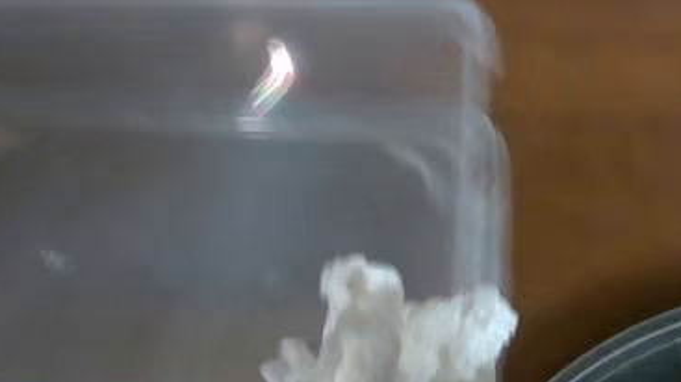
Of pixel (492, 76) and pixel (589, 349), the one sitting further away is pixel (492, 76).
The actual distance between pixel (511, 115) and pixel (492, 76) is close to 1.0 inches.
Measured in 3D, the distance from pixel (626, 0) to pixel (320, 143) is 7.2 inches.
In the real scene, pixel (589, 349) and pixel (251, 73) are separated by 8.8 inches, point to point.
